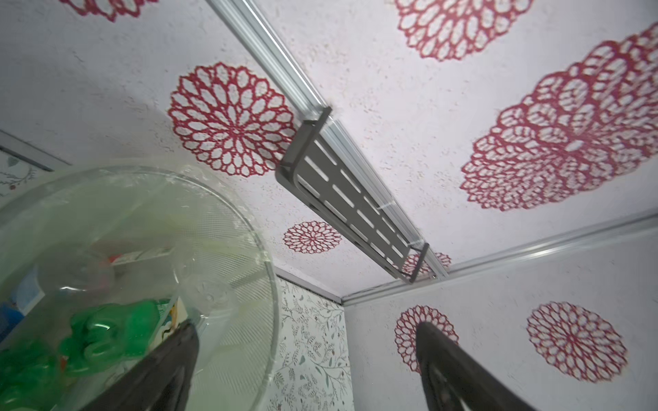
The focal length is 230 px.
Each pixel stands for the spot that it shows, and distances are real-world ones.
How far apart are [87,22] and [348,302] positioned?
0.995 m

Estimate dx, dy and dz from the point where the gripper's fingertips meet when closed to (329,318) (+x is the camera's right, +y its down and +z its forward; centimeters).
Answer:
(5.7, 33.3, 72.0)

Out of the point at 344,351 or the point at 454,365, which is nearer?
the point at 454,365

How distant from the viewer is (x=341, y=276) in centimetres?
82.6

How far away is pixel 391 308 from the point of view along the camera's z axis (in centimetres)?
86.9

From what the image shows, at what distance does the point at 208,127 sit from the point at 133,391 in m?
0.393

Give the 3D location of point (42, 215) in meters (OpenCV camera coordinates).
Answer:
(-0.194, 0.008, 0.164)

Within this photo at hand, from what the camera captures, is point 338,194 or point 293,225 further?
point 293,225

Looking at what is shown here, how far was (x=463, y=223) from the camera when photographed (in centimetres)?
58.3

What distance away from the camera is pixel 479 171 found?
1.506ft

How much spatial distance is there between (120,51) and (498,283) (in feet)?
3.339

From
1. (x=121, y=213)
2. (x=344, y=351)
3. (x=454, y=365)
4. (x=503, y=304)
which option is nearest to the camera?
(x=454, y=365)

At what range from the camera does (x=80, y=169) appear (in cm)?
18.5

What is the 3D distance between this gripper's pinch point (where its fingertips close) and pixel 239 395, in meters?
0.227

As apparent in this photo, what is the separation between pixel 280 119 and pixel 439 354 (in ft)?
1.194

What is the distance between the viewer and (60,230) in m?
0.200

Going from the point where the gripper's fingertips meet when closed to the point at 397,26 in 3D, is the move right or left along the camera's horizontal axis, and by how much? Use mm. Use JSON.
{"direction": "right", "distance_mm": 104}

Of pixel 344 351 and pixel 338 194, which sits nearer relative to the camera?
pixel 338 194

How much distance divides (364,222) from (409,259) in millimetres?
273

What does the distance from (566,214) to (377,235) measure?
0.499 meters

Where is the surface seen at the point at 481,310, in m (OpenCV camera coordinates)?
(0.522, 0.310, 0.710)

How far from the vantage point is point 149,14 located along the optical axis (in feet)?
0.919

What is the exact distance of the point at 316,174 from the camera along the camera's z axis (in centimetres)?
35.4

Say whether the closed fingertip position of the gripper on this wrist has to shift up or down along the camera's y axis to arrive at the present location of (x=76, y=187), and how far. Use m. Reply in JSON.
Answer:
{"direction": "up", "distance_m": 0.062}

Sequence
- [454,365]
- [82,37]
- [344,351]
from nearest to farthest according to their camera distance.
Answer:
[454,365]
[82,37]
[344,351]

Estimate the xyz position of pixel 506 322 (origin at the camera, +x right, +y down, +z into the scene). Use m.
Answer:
(0.563, 0.324, 0.664)

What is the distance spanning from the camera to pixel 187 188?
10.60 inches
